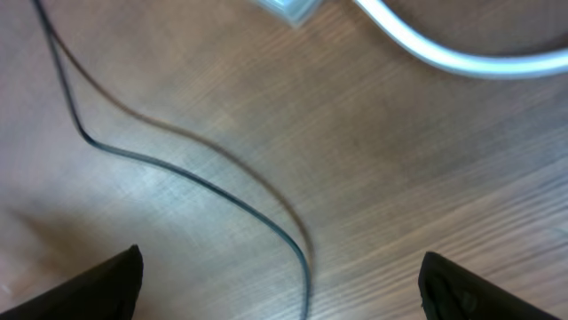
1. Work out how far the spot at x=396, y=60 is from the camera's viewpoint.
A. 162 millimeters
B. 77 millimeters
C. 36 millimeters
A.
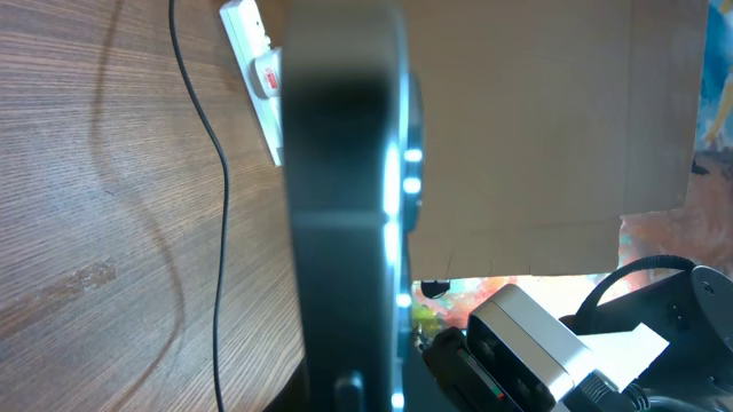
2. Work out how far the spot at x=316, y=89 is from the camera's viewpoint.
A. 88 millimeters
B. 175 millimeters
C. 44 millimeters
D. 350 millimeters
C.
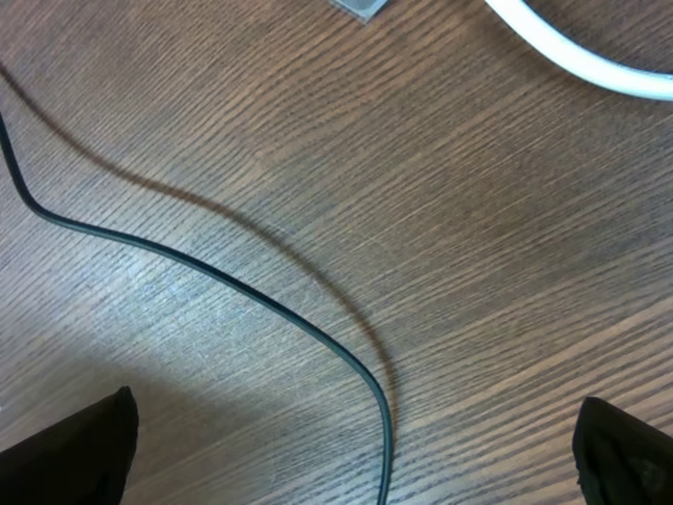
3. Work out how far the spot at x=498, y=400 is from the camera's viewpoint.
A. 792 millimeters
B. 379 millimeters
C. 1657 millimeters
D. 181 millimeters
D.
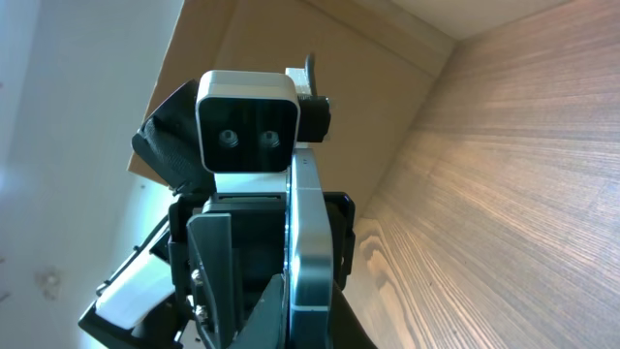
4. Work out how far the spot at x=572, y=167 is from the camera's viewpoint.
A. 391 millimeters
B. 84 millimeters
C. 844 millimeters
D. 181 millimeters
A.
